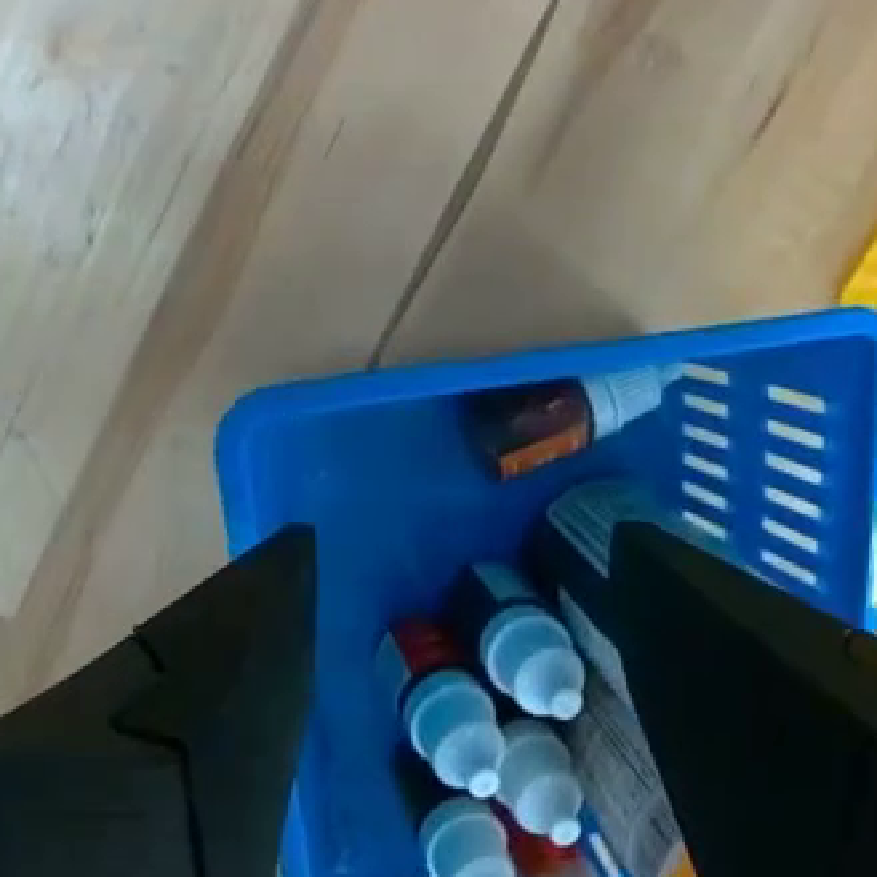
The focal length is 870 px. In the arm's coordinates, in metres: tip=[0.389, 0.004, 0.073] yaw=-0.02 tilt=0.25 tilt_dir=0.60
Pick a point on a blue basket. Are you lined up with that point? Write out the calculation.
Blue basket: at (763, 443)
Going straight down, the gripper lands at: (370, 433)
Error right in the image ~ 0.074 m
Error up in the image ~ 0.000 m
Image right, in the arm's axes = (cos(yaw), sin(yaw)) = (cos(-0.02), sin(-0.02)) = (1.000, -0.020)
Image up, in the arm's axes = (-sin(yaw), cos(yaw)) = (0.020, 1.000)
Move = error right * image right + error up * image up = 0.074 * (1.000, -0.020) + 0.000 * (0.020, 1.000) = (0.074, -0.001) m
Target = tip + move = (0.389, 0.004) + (0.074, -0.001) = (0.463, 0.003) m
Length of the move = sqrt(0.074**2 + (-0.001)**2) = 0.074 m
Lined up (within 0.02 m)? 0.074 >= 0.02, so no
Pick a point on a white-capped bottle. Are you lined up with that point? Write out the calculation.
White-capped bottle: at (539, 798)
Going straight down, the gripper lands at: (370, 433)
Error right in the image ~ 0.025 m
Error up in the image ~ -0.065 m
Image right, in the arm's axes = (cos(yaw), sin(yaw)) = (cos(-0.02), sin(-0.02)) = (1.000, -0.020)
Image up, in the arm's axes = (-sin(yaw), cos(yaw)) = (0.020, 1.000)
Move = error right * image right + error up * image up = 0.025 * (1.000, -0.020) + (-0.065) * (0.020, 1.000) = (0.024, -0.066) m
Target = tip + move = (0.389, 0.004) + (0.024, -0.066) = (0.413, -0.062) m
Length of the move = sqrt(0.024**2 + (-0.066)**2) = 0.070 m
Lined up (within 0.02 m)? 0.070 >= 0.02, so no
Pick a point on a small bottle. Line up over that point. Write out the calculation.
Small bottle: at (443, 705)
Going straight down, the gripper lands at: (370, 433)
Error right in the image ~ 0.009 m
Error up in the image ~ -0.048 m
Image right, in the arm's axes = (cos(yaw), sin(yaw)) = (cos(-0.02), sin(-0.02)) = (1.000, -0.020)
Image up, in the arm's axes = (-sin(yaw), cos(yaw)) = (0.020, 1.000)
Move = error right * image right + error up * image up = 0.009 * (1.000, -0.020) + (-0.048) * (0.020, 1.000) = (0.008, -0.048) m
Target = tip + move = (0.389, 0.004) + (0.008, -0.048) = (0.397, -0.044) m
Length of the move = sqrt(0.008**2 + (-0.048)**2) = 0.049 m
Lined up already (within 0.02 m)? 0.049 >= 0.02, so no
